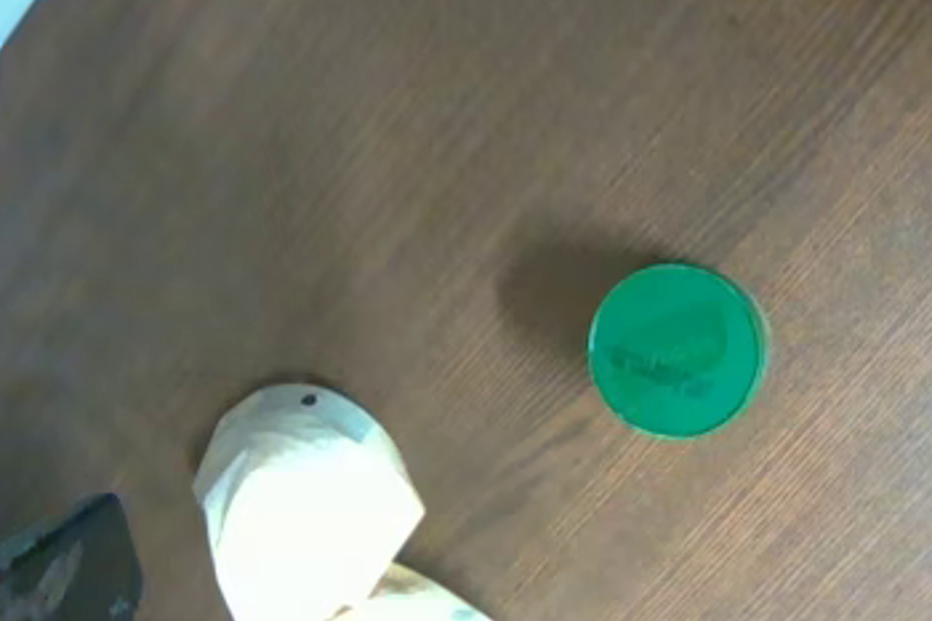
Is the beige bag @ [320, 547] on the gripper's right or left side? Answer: Left
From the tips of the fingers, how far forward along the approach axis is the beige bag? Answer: 22 cm
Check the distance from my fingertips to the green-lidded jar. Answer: 24 cm
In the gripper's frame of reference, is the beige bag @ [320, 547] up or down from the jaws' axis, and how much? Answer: Down by 22 cm
